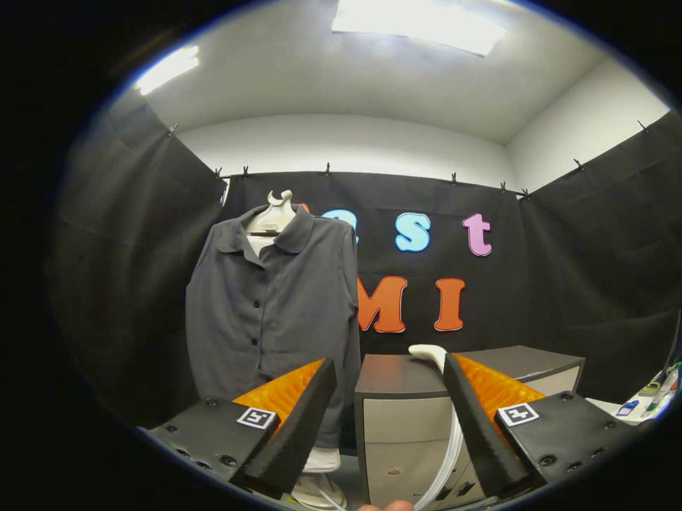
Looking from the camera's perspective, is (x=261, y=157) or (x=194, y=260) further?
(x=261, y=157)

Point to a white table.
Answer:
[609,406]

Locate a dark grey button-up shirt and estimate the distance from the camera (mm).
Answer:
[271, 305], 493 mm

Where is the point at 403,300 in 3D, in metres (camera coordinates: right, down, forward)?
(0.309, 0.263, 1.127)

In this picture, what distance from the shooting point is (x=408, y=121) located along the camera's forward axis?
7.925 ft

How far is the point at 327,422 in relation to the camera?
0.37 m

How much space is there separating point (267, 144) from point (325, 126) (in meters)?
0.72

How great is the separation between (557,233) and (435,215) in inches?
32.33

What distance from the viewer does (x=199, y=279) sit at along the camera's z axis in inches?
20.40

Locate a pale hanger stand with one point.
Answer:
(275, 213)

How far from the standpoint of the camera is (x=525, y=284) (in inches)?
42.51

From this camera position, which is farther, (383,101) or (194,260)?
(383,101)

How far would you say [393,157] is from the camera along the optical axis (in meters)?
2.15

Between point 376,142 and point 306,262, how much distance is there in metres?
2.28

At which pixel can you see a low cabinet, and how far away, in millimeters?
(392, 376), 452 millimeters

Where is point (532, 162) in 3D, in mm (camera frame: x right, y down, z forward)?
(1993, -1235, 1701)

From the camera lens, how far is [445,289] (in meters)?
1.13

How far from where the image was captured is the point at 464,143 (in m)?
2.25

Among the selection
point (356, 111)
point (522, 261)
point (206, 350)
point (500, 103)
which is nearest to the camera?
point (206, 350)

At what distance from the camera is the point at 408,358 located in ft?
2.05

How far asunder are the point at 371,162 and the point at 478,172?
3.883 feet
